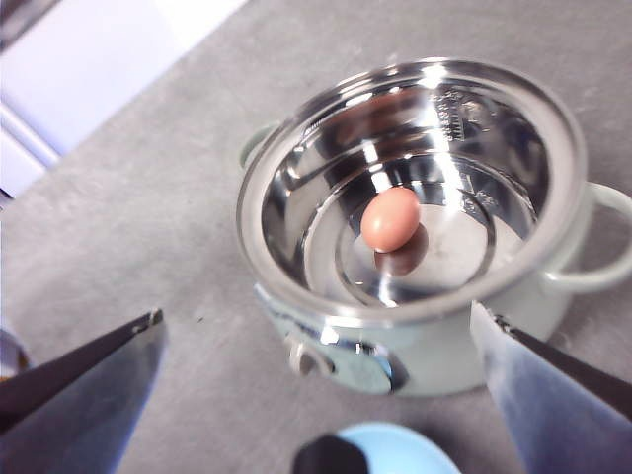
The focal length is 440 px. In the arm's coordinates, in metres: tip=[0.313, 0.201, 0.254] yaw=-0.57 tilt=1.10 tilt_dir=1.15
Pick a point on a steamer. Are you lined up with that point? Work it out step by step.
Steamer: at (415, 306)
Where the gripper would land if lowered straight down: below the image
Gap right in the image ≈ 0.023 m
Gap up in the image ≈ 0.062 m
Image right, in the arm's axes = (cos(yaw), sin(yaw)) = (cos(-0.57), sin(-0.57)) = (0.842, -0.540)
Image up, in the arm's axes = (-sin(yaw), cos(yaw)) = (0.540, 0.842)
Move = gap right × image right + gap up × image up = 0.023 × (0.842, -0.540) + 0.062 × (0.540, 0.842) = (0.053, 0.040) m
Goal = tip + move = (0.313, 0.201) + (0.053, 0.040) = (0.366, 0.241) m
Length of the move = √(0.053² + 0.040²) = 0.066 m
Lined up (within 0.02 m)? 0.066 ≥ 0.02, so no
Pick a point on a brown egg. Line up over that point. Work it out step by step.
Brown egg: at (390, 219)
Where the gripper would land if lowered straight down: below the image
Gap right in the image ≈ 0.012 m
Gap up in the image ≈ 0.168 m
Image right, in the arm's axes = (cos(yaw), sin(yaw)) = (cos(-0.57), sin(-0.57)) = (0.842, -0.540)
Image up, in the arm's axes = (-sin(yaw), cos(yaw)) = (0.540, 0.842)
Move = gap right × image right + gap up × image up = 0.012 × (0.842, -0.540) + 0.168 × (0.540, 0.842) = (0.101, 0.135) m
Goal = tip + move = (0.313, 0.201) + (0.101, 0.135) = (0.414, 0.336) m
Length of the move = √(0.101² + 0.135²) = 0.169 m
Lined up before moving (within 0.02 m)? 0.169 ≥ 0.02, so no
